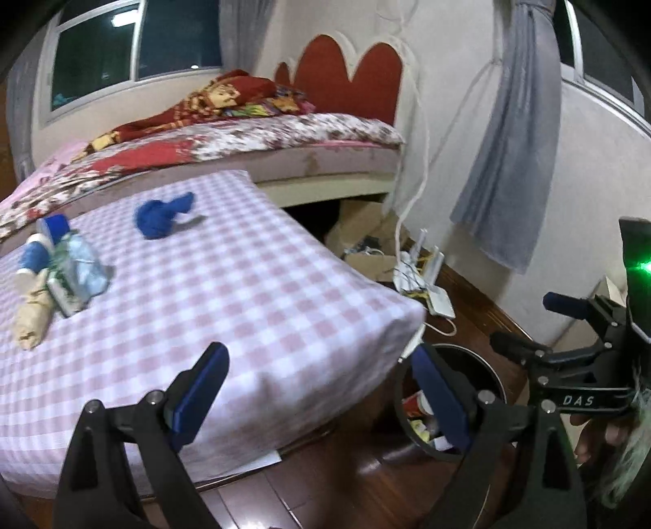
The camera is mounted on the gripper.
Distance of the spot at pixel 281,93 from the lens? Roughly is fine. about 118 centimeters
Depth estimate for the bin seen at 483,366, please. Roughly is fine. about 40 centimeters
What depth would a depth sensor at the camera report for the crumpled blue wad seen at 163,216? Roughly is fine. about 28 centimeters
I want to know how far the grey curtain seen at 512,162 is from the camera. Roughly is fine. about 46 centimeters
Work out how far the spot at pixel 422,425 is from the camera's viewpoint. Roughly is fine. about 44 centimeters
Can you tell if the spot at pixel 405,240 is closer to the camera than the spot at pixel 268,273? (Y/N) N
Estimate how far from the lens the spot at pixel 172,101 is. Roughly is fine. about 129 centimeters
